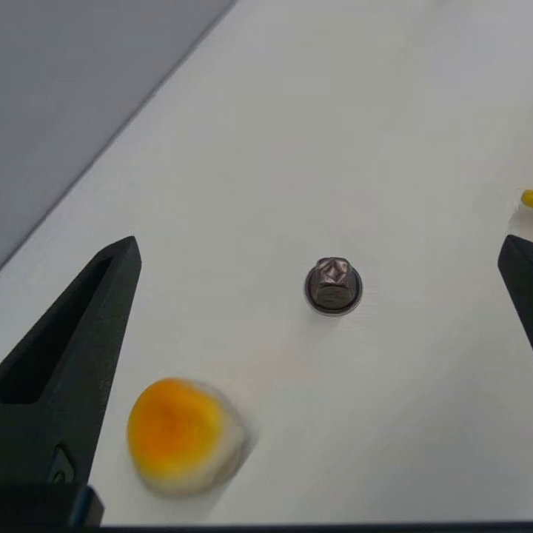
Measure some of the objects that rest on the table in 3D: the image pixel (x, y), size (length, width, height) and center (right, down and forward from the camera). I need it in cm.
brown metal hex bolt: [333, 286]; [3.3, 2.5, 2.9]; [3.9, 1.2, 28.8] cm

